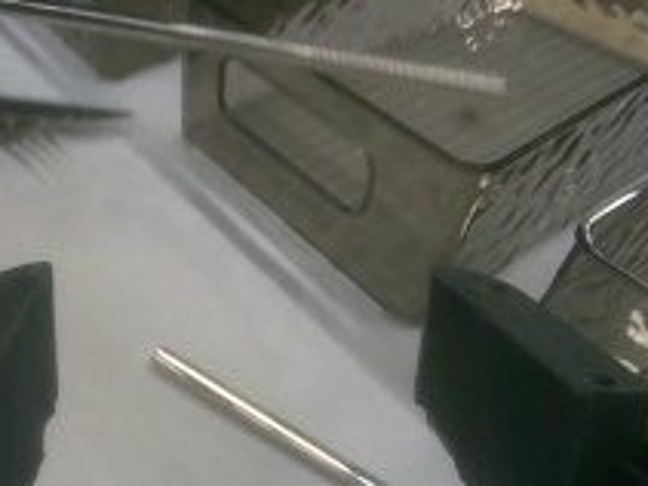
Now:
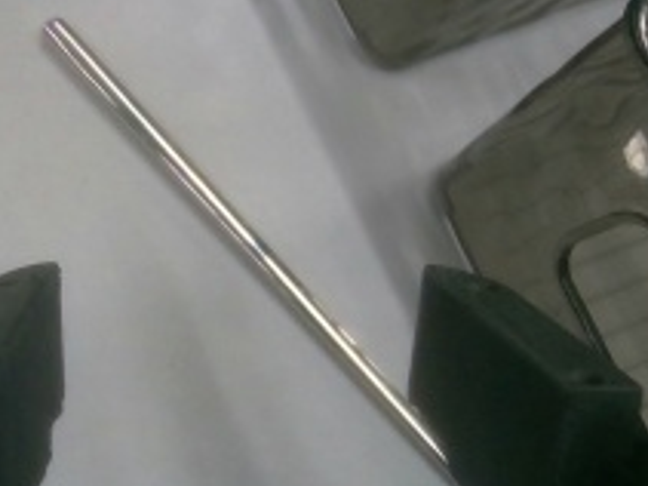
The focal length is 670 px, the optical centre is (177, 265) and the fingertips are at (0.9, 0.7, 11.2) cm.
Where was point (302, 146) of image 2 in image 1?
[375, 396]
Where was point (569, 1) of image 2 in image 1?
[524, 248]
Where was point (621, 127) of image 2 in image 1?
[617, 314]
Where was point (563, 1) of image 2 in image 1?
[520, 249]
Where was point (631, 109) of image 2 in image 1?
[615, 299]
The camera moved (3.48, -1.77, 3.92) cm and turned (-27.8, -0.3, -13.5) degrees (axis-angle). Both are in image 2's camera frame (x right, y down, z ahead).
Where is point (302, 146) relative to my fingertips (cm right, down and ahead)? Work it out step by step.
Same point in image 1: (375, 396)
Lens distortion: small
With the camera's turn undone = (375, 396) rotated by (27.8, 0.3, 13.5) degrees = (383, 111)
Shift in x = 383 - 302 = 81 px
Pixels from centre = 383 - 177 = 206 px
Depth = (focal length * move right - pixels from centre * move ahead) / shift = (670 * 3.48 - 206 * 3.92) / 81 = (2331.6 - 807.52) / 81 = 1524.08 / 81 = 18.8 cm
Right of the camera = (x - centre x) * depth / focal length = (302 - 177) * 18.8 / 670 = 3.5 cm
Down from the camera = (y - centre y) * depth / focal length = (146 - 265) * 18.8 / 670 = -3.3 cm
From the fingertips = (right, down, depth) - fingertips = (3.5, -3.3, 18.8) - (0.9, 0.7, 11.2) = (2.6, -4.0, 7.6) cm
If I closed now, would that point be between the fingertips? no
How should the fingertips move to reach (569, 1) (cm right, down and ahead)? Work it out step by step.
Same point in image 1: (524, 248)
Lens distortion: small
With the camera's turn undone = (524, 248) rotated by (27.8, 0.3, 13.5) degrees = (602, -8)
Shift in x = 602 - 569 = 33 px
Pixels from centre = 602 - 177 = 425 px
Depth = (focal length * move right - pixels from centre * move ahead) / shift = (670 * 3.48 - 425 * 3.92) / 33 = (2331.6 - 1666) / 33 = 665.6 / 33 = 20.2 cm
Right of the camera = (x - centre x) * depth / focal length = (569 - 177) * 20.2 / 670 = 11.8 cm
Down from the camera = (y - centre y) * depth / focal length = (1 - 265) * 20.2 / 670 = -8.0 cm
From the fingertips = (right, down, depth) - fingertips = (11.8, -8.0, 20.2) - (0.9, 0.7, 11.2) = (10.9, -8.7, 9.0) cm
If I closed now, would that point be between the fingertips? no
